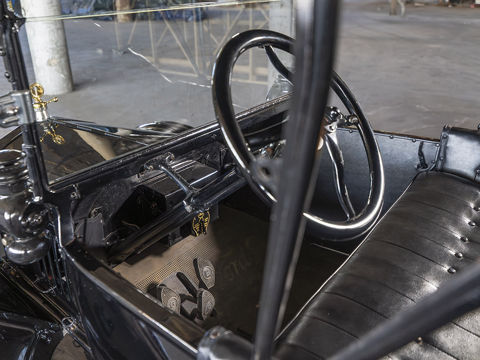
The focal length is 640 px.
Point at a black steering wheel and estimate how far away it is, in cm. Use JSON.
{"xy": [252, 161], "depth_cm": 101.0}
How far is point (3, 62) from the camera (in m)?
1.048
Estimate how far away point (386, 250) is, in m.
1.337
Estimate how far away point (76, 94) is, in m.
1.316
